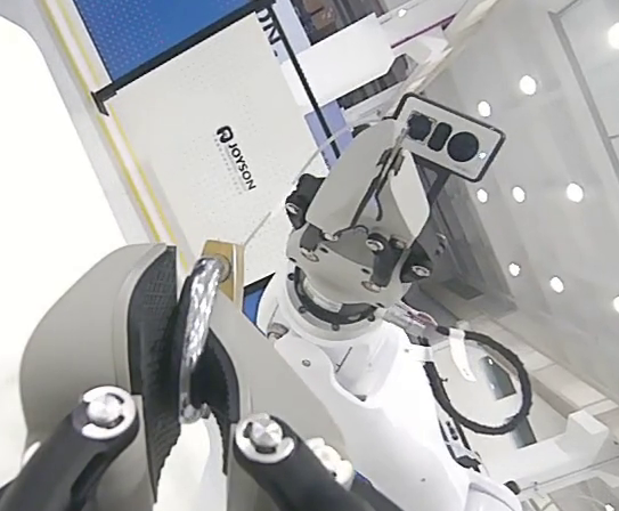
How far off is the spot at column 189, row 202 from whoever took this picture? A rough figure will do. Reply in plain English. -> Maybe 3.4m.
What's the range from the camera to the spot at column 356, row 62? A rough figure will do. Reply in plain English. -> I'd estimate 6.2m.
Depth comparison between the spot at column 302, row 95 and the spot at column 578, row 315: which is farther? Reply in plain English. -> The spot at column 578, row 315 lies farther out.
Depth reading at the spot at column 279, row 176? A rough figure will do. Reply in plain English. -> Close to 3.3m.
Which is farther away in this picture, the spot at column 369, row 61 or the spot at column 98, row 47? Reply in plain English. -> The spot at column 369, row 61.
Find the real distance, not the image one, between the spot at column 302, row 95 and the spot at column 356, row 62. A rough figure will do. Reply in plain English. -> Looks like 3.2m.
